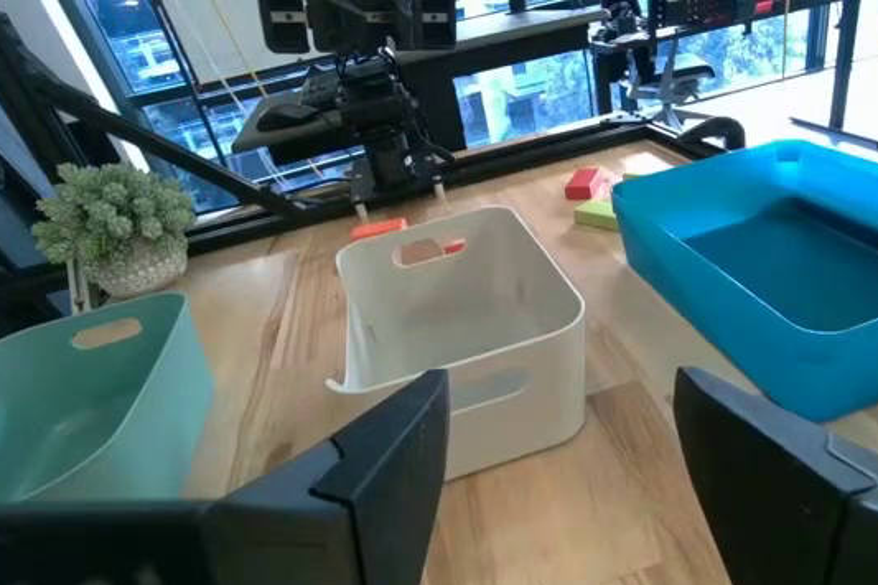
<question>Where is the blue bin at (x=842, y=266) left-right relative to the gripper fingers, and how far (cm)? Round it.</question>
<answer>25 cm to the right</answer>
